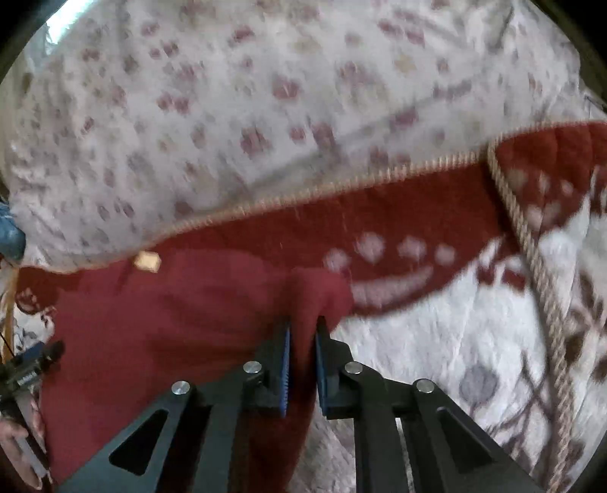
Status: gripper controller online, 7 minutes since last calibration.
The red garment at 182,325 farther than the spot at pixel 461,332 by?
The distance from the camera to the red garment at 182,325 exceeds that to the spot at pixel 461,332 by 1.3 inches.

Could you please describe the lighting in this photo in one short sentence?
The lighting is rather dim, with a small bright patch at the top left.

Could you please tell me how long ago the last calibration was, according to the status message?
7 minutes ago

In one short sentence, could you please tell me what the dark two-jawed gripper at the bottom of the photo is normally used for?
It is normally used for grasping and holding objects.

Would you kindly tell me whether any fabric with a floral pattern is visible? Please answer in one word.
Yes

